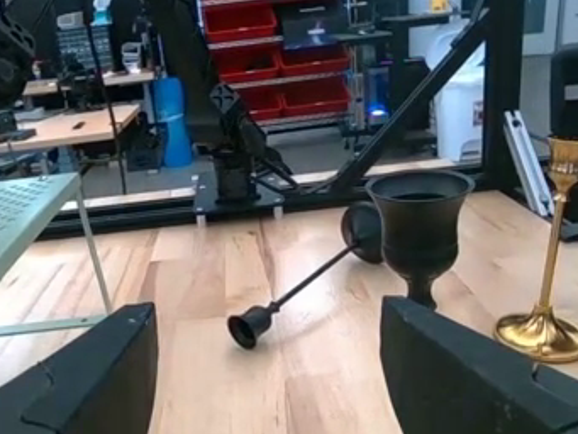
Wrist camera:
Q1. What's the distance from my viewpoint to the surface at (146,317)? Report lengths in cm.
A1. It's 9.2cm away.

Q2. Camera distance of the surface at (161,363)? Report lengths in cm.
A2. It's roughly 44.2cm from the lens.

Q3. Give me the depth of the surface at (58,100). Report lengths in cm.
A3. The surface at (58,100) sits about 326.7cm away.

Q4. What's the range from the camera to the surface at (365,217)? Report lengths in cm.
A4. Maybe 57.5cm.

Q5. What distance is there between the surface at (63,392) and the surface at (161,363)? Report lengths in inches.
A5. Roughly 15.7in.

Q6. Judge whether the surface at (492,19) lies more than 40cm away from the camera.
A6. Yes

